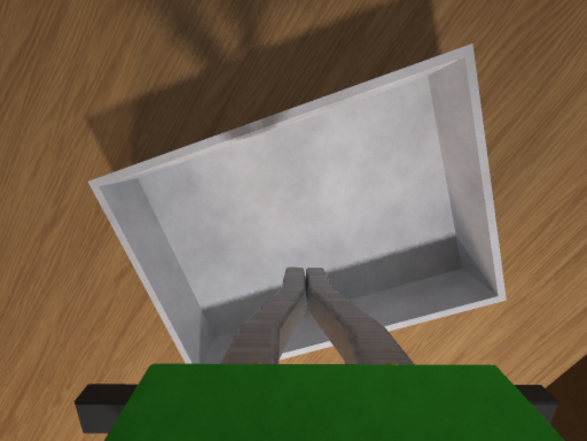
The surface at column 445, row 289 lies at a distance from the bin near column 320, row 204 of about 13.0 cm.
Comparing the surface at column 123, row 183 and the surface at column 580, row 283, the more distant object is the surface at column 580, row 283.
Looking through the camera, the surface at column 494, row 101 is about 21.4 cm away.
